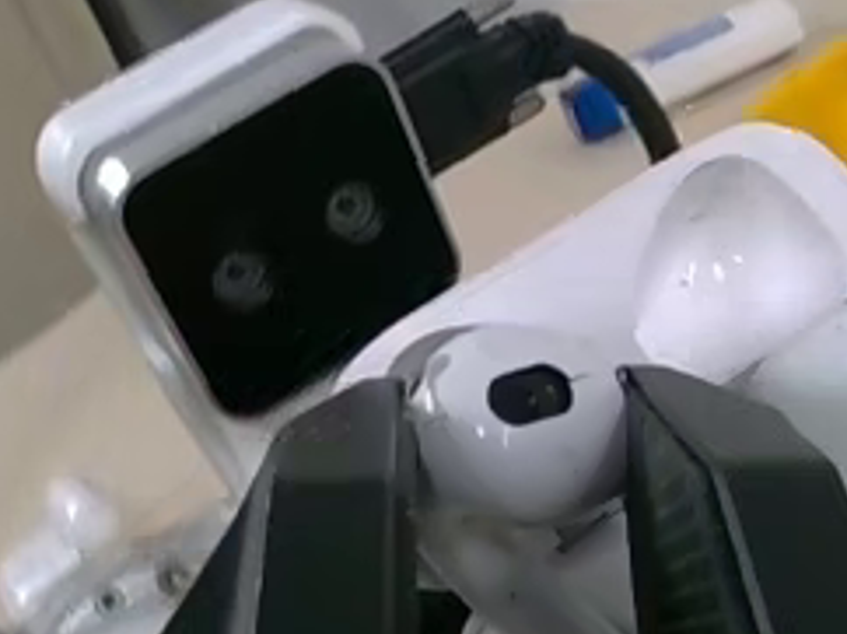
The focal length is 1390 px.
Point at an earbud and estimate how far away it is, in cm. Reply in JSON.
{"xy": [519, 408], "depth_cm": 9.8}
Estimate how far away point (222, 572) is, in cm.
7.2
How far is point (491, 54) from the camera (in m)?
0.21
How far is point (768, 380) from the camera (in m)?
0.12
